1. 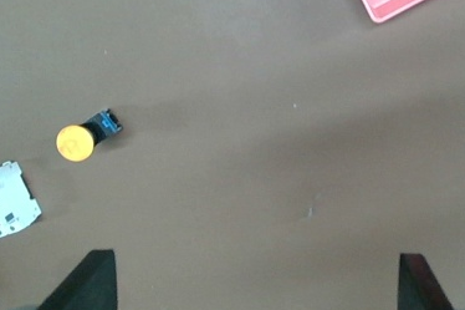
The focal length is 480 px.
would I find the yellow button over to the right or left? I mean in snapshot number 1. Left.
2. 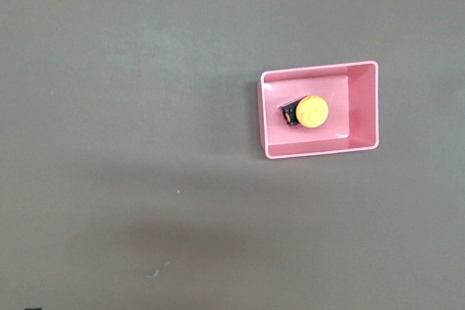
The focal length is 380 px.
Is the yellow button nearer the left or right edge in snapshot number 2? Right.
